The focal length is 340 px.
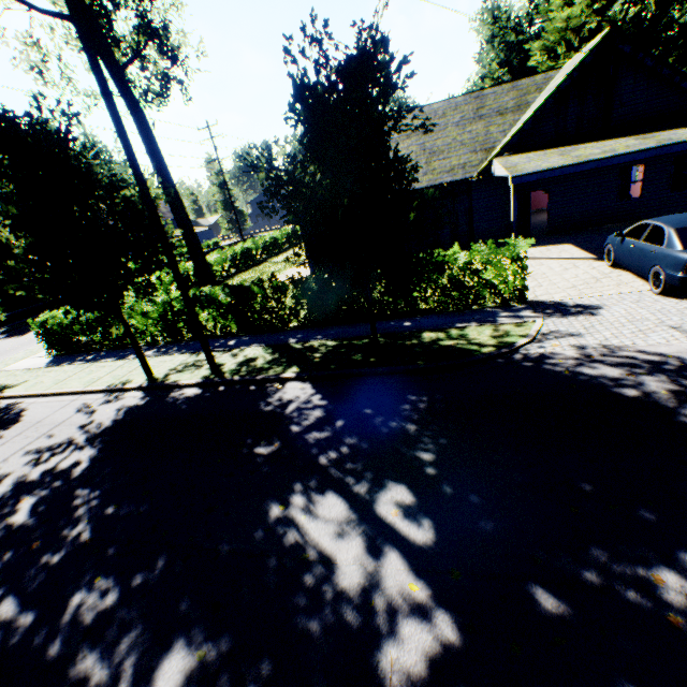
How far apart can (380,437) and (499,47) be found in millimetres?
73043

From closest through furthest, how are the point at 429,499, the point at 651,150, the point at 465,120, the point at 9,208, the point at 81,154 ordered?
the point at 429,499 → the point at 9,208 → the point at 81,154 → the point at 651,150 → the point at 465,120

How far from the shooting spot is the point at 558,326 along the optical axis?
810cm

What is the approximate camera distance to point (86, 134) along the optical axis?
7344 centimetres

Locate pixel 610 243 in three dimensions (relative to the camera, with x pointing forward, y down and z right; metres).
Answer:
(10.95, -3.20, 8.51)

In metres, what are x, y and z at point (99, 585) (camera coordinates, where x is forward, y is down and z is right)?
(4.32, 3.04, -3.07)

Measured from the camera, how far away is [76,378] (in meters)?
11.6

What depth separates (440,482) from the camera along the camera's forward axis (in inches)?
186

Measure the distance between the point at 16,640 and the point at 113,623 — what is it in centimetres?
115

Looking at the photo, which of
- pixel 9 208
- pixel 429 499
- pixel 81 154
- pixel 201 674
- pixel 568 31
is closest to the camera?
pixel 201 674

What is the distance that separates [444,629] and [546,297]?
30.6 feet

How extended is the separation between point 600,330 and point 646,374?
1.91 m

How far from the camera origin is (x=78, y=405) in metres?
9.76

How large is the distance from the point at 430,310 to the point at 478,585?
830 cm

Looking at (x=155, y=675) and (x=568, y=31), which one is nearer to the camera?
(x=155, y=675)

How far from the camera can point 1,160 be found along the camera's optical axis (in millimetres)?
7340

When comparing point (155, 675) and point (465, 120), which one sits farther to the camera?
point (465, 120)

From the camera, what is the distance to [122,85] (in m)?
12.1

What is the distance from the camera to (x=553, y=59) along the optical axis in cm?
4138

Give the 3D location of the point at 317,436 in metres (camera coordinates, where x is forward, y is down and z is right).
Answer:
(6.24, 1.69, -0.48)

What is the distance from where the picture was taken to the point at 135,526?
5.11 m

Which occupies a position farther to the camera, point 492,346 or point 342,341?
point 342,341

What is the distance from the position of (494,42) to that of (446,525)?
70.5 m
